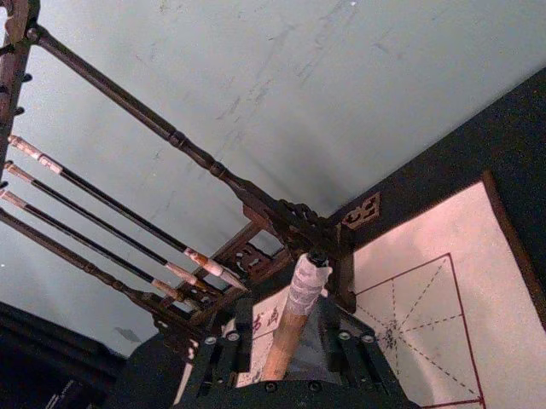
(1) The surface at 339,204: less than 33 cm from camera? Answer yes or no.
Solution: no
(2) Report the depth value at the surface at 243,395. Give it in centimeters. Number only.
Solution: 9.7
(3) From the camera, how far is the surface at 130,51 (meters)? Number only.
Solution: 0.346
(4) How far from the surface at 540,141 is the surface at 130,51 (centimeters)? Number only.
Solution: 37.1
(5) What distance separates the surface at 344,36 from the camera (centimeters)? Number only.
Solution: 29.7
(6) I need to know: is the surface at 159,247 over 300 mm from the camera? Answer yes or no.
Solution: yes
